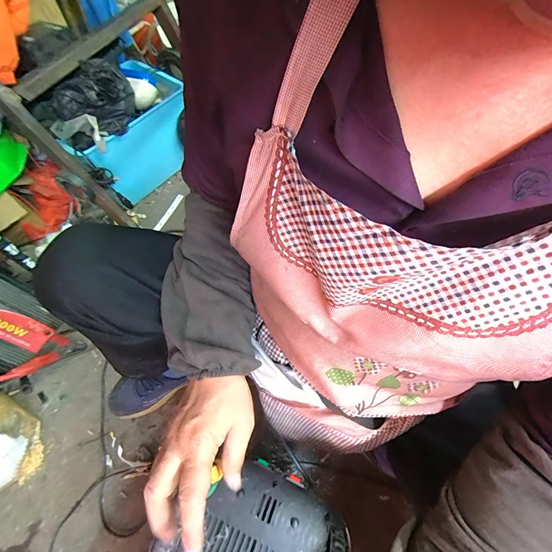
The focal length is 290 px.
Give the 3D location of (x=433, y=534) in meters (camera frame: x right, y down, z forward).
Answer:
(0.144, 0.237, 0.265)

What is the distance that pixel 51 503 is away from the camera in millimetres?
627

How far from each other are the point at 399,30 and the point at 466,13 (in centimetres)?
2.9

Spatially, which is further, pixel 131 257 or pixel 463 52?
pixel 131 257

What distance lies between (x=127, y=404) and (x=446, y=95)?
0.79 meters

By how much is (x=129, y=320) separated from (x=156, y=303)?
0.04 metres

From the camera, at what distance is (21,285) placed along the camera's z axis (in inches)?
25.82

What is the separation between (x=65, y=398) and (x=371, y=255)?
0.87 m

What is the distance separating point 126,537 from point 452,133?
869 mm

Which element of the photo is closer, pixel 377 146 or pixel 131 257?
pixel 377 146

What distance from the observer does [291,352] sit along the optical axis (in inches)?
12.67

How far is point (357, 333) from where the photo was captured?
24.1cm

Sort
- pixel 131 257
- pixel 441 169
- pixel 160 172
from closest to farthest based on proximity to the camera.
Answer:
pixel 441 169 → pixel 131 257 → pixel 160 172

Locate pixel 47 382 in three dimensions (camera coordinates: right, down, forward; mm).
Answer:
(-588, 274, 745)

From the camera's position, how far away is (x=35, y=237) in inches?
36.49

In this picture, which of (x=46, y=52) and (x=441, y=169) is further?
(x=46, y=52)

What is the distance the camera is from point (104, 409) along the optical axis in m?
0.71

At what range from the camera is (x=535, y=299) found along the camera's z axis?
17.0 cm

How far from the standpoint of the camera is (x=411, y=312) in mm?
214

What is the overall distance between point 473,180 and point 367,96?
0.246 ft

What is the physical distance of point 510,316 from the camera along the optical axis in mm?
180

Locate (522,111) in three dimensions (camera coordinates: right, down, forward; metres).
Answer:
(0.119, -0.080, 0.140)

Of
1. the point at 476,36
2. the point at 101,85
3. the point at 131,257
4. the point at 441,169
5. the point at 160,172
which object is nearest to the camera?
the point at 476,36
